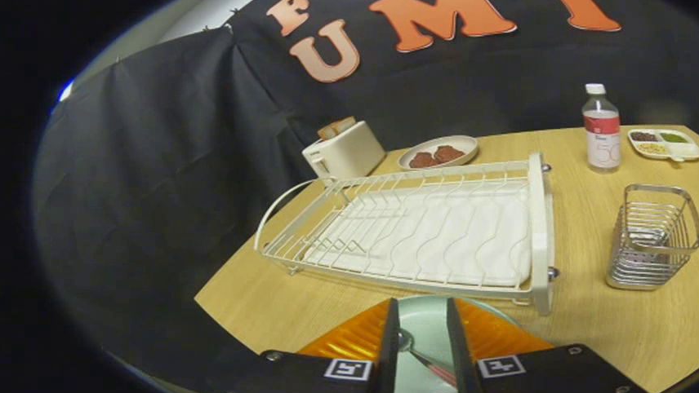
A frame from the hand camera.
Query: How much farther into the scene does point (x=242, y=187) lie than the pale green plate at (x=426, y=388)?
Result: 33.5 in
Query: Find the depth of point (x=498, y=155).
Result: 19.9 in
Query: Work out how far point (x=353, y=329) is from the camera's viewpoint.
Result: 4.2 in
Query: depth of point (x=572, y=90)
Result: 17.5 in
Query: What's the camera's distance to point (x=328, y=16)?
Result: 27.7 in
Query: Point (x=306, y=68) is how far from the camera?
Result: 35.5 in
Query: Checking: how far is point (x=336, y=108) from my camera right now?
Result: 37.7 in
